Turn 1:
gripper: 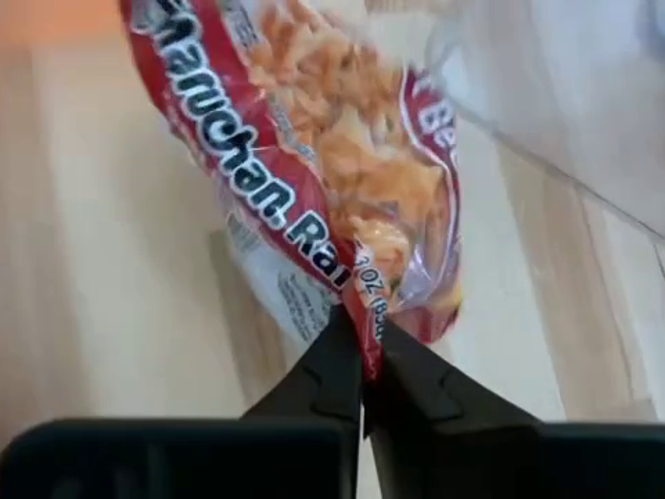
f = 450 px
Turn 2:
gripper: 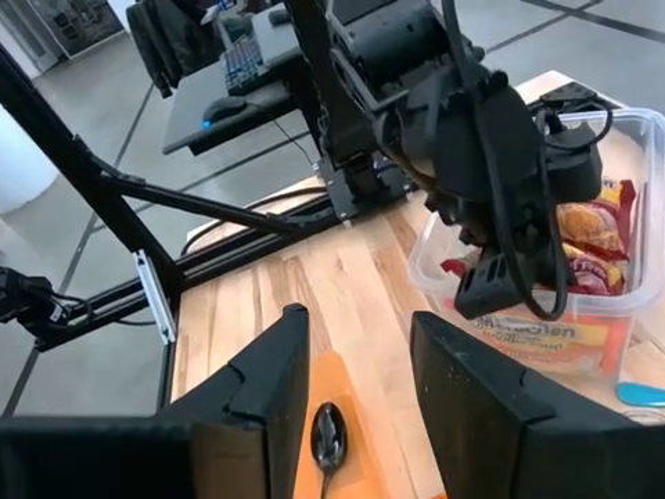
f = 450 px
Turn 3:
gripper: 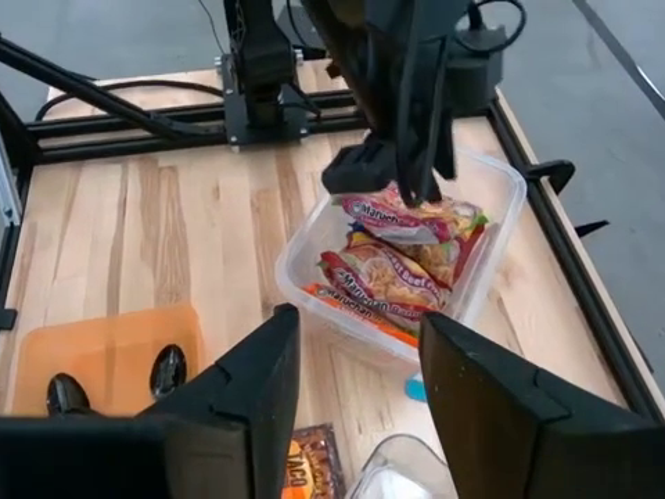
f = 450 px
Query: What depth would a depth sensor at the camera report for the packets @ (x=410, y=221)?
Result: Roughly 494 mm from the viewpoint.
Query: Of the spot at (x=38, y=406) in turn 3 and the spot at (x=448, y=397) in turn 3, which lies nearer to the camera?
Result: Looks like the spot at (x=448, y=397) in turn 3.
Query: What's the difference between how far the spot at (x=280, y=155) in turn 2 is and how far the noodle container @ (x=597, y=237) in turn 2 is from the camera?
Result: Approximately 2546 mm.
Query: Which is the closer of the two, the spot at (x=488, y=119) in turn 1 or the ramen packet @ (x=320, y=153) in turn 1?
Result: Going with the ramen packet @ (x=320, y=153) in turn 1.
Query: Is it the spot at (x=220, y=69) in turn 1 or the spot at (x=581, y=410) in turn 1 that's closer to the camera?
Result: I'd say the spot at (x=220, y=69) in turn 1.
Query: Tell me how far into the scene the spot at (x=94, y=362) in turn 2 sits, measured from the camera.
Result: 2146 mm from the camera.
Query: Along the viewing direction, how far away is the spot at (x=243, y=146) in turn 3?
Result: Around 708 mm.
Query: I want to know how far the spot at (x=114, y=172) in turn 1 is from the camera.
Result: 176 mm or so.
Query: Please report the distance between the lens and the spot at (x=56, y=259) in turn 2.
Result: The camera is 3095 mm from the spot at (x=56, y=259) in turn 2.
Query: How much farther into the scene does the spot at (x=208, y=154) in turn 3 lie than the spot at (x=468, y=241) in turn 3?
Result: About 157 mm.
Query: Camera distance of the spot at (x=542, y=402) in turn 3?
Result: 63 mm or so.
